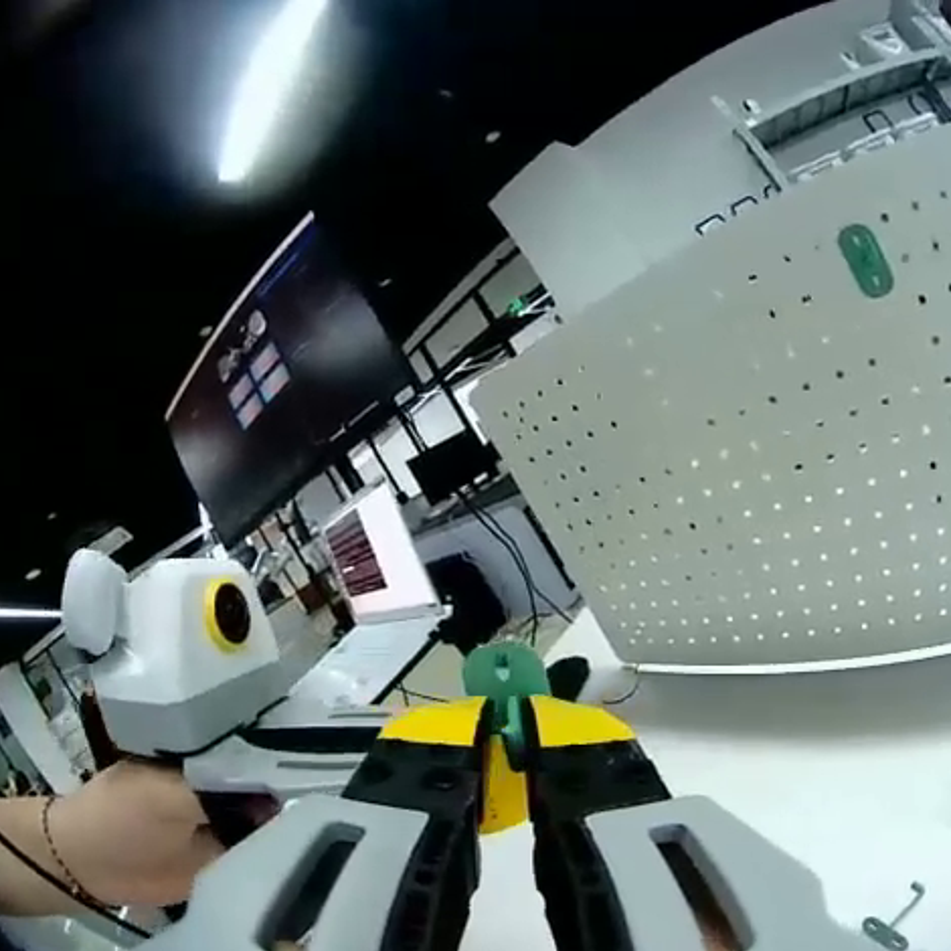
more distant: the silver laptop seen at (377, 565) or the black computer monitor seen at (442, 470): black computer monitor
